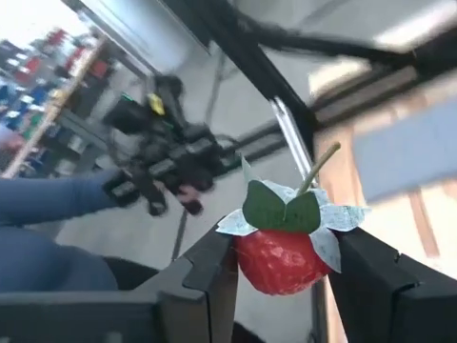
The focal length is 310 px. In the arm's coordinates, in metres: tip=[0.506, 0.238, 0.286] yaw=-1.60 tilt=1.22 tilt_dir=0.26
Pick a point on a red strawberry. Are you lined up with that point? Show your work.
Red strawberry: at (277, 259)
Spot straight below the gripper: (280, 226)
Offset right in the picture ~ 0.006 m
Offset up in the picture ~ -0.020 m
Picture right, in the arm's axes = (cos(yaw), sin(yaw)) = (cos(-1.60), sin(-1.60)) = (-0.029, -1.000)
Picture up, in the arm's axes = (-sin(yaw), cos(yaw)) = (1.000, -0.029)
Move = offset right * picture right + offset up * picture up = 0.006 * (-0.029, -1.000) + (-0.020) * (1.000, -0.029) = (-0.020, -0.005) m
Goal = tip + move = (0.506, 0.238) + (-0.020, -0.005) = (0.486, 0.233) m
Length of the move = sqrt((-0.020)**2 + (-0.005)**2) = 0.021 m
Lined up (within 0.02 m)? 0.021 >= 0.02, so no
